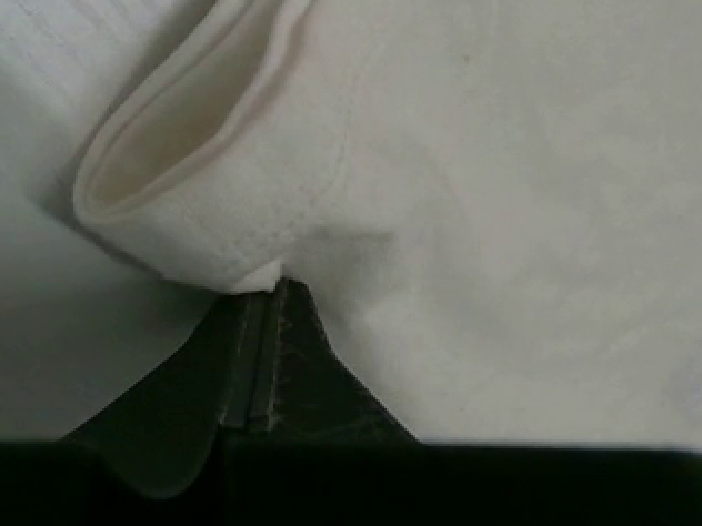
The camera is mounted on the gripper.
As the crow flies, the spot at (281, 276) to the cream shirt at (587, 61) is 8.3 cm.
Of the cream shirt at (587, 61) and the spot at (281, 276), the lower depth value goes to the spot at (281, 276).
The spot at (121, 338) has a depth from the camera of 14.0 cm.
